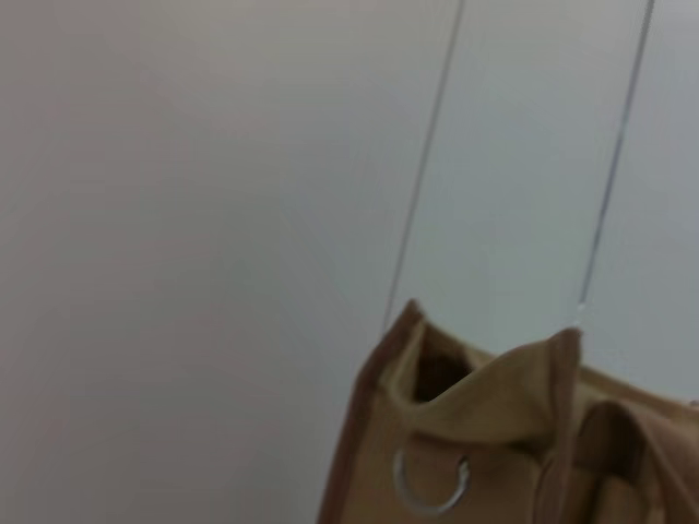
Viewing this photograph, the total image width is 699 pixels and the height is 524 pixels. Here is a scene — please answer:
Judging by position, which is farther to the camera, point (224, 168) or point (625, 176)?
point (625, 176)

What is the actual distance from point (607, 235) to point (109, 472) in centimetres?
64.6

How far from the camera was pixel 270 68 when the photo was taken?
45.6cm

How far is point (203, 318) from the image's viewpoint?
0.447m

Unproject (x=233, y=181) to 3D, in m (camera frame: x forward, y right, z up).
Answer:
(0.449, -0.074, 0.056)

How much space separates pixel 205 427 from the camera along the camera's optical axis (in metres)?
0.459

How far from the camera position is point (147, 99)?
0.395 m

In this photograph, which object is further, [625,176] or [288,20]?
[625,176]

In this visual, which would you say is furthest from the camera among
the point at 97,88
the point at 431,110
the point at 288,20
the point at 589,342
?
the point at 589,342

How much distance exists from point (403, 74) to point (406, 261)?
16.0 centimetres

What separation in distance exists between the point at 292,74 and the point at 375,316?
212 mm

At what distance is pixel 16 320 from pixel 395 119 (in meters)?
0.331

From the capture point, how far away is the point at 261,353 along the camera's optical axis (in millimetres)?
484

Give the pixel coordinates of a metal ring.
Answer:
(429,480)

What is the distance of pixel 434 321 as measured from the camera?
63.1cm

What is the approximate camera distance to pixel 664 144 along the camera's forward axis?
0.803 metres

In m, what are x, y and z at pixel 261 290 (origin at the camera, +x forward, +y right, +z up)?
(0.478, -0.058, -0.019)

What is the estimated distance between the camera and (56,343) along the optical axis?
1.239 ft
